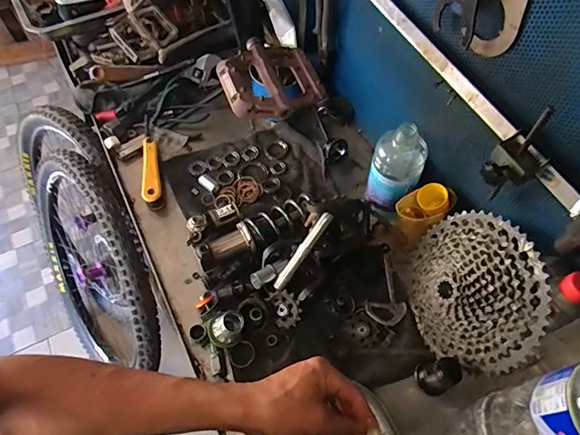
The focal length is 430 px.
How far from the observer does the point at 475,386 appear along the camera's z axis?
562mm

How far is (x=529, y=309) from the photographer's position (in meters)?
0.471

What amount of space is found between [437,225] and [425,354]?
0.578ft

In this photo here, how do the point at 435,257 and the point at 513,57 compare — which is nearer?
the point at 513,57

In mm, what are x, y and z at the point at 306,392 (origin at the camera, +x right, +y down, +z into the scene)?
(15, 165, 404)

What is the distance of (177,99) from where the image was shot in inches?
31.40

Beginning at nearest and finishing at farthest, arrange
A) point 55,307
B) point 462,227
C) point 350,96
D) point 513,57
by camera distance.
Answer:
point 513,57, point 462,227, point 350,96, point 55,307

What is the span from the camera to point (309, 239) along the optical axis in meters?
0.601

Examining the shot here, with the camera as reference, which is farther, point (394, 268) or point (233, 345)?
point (394, 268)

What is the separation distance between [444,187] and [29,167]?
131.3 cm

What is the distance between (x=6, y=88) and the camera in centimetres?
204.0

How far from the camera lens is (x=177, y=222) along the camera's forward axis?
695mm

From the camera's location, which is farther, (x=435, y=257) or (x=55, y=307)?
(x=55, y=307)

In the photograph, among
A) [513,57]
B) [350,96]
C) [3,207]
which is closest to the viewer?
[513,57]

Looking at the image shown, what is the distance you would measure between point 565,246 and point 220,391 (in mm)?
384

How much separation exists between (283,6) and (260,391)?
676 millimetres

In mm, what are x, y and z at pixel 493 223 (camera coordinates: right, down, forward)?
(247, 7, 521)

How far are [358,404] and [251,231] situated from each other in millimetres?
300

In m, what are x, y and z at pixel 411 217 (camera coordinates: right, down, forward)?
(0.172, 0.000, 0.607)

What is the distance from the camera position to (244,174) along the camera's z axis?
0.737m

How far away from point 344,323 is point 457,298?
0.163 m

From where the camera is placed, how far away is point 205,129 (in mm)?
796

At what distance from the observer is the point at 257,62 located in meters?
0.490
